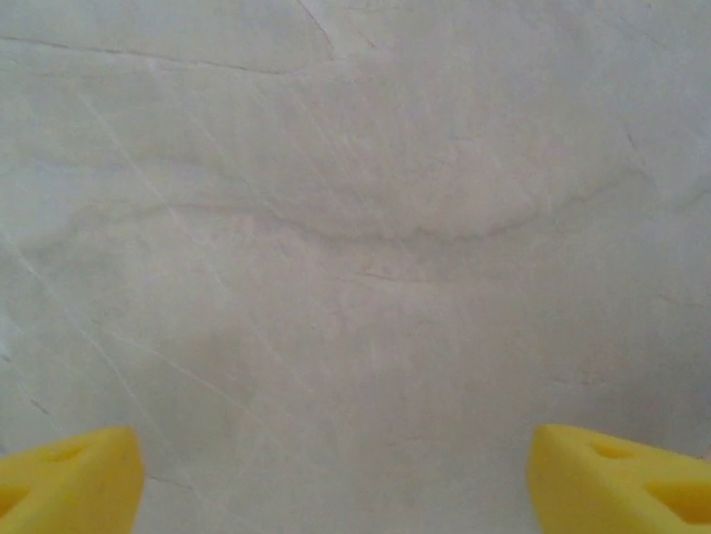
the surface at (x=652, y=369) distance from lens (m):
0.256
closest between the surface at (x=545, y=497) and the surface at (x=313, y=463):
surface at (x=545, y=497)
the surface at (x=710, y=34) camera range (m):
0.292
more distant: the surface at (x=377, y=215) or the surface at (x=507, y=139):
surface at (x=507, y=139)
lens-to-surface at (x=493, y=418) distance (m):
0.207
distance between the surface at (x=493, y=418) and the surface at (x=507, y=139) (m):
0.111
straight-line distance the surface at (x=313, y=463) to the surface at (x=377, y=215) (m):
0.085
